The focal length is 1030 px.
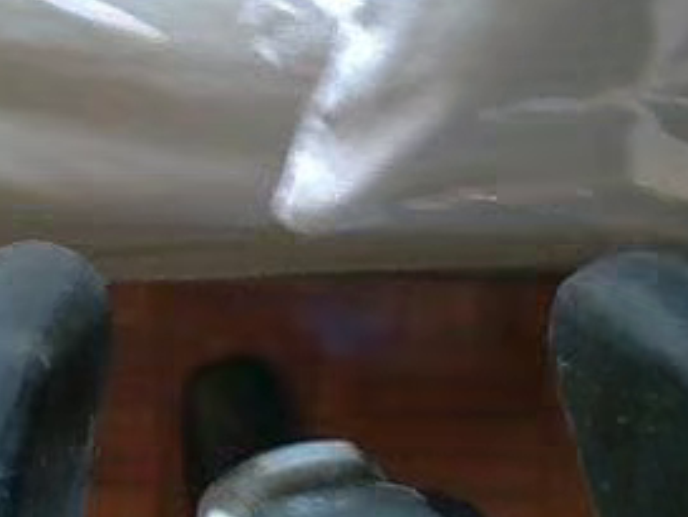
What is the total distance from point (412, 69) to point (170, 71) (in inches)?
2.45

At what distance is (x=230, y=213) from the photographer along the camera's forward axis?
0.840 feet

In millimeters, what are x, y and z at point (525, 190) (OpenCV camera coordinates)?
(40, -15, 233)

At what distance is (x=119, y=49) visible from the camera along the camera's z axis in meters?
0.228

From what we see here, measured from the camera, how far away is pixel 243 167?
0.247 m

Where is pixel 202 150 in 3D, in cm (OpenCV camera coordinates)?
(-3.4, -2.6, 24.3)

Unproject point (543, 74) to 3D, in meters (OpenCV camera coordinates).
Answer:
(0.039, -0.036, 0.203)

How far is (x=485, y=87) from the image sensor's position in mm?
201

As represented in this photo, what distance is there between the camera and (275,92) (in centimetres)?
23.6

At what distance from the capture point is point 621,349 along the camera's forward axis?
0.093 m

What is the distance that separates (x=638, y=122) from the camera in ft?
0.721

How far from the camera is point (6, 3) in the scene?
0.730ft

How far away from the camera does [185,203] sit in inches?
9.98
